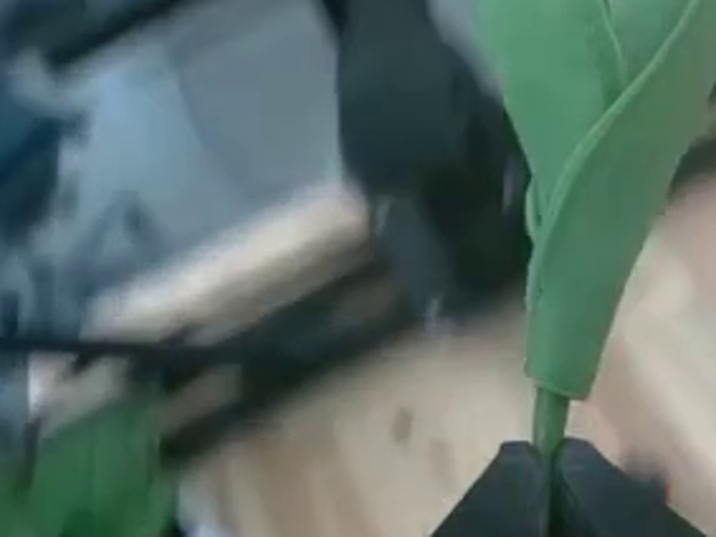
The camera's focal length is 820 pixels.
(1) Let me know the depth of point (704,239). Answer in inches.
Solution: Approximately 19.0 inches
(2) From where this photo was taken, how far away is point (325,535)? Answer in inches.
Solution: Approximately 18.4 inches
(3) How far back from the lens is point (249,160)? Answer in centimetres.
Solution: Approximately 222.5 centimetres
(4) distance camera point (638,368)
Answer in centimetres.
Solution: Approximately 44.6 centimetres
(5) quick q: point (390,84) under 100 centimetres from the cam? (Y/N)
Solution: Y
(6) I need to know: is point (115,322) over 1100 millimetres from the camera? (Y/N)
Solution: N
